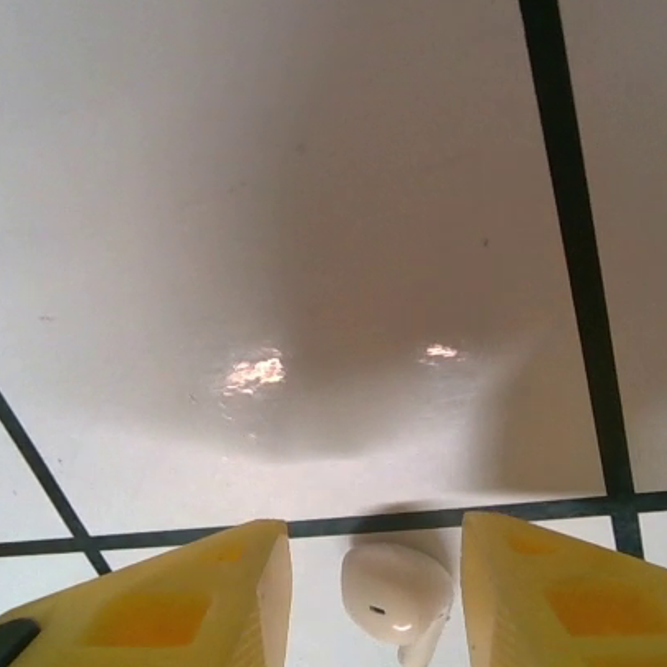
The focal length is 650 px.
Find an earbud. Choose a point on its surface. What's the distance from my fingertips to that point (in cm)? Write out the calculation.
Where the fingertips would meet: at (373, 551), depth ≈ 9.3 cm
Earbud: at (393, 593), depth ≈ 10.1 cm
Ahead = object depth - fingertip depth = 10.1 - 9.3 = 0.8 cm
Right of the fingertips ≈ 0.3 cm
Down from the fingertips ≈ 1.0 cm
Total distance = √(ahead² + right² + down²) = √(0.8² + 0.3² + 1.0²) = 1.3 cm
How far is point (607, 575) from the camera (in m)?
0.070
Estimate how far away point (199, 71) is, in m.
0.079
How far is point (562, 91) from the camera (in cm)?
7.2
